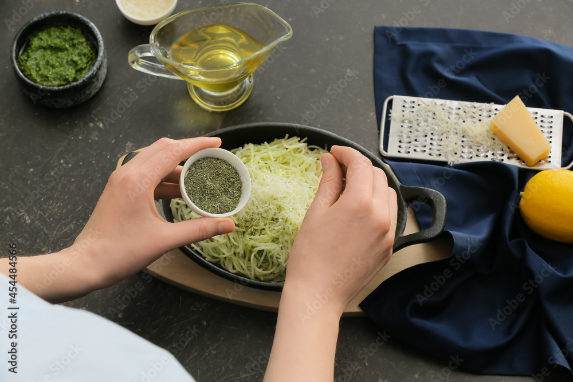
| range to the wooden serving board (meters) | 0.601 |
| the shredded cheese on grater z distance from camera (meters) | 0.675 |
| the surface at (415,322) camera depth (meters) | 0.594 |
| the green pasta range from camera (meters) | 0.586 |
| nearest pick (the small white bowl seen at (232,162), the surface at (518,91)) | small white bowl seen at (232,162) |
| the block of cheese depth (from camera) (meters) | 0.657 |
